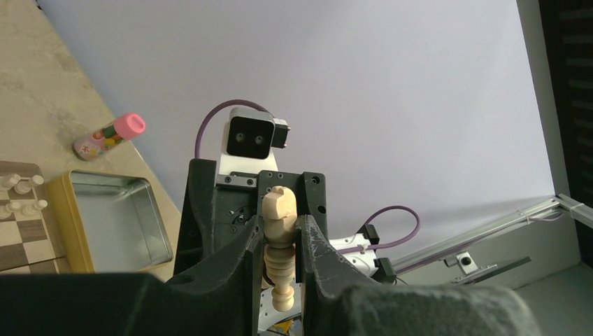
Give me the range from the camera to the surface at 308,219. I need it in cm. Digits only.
13.5
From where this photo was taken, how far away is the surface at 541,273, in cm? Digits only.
294.9
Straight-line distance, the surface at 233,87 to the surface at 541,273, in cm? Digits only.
359.7
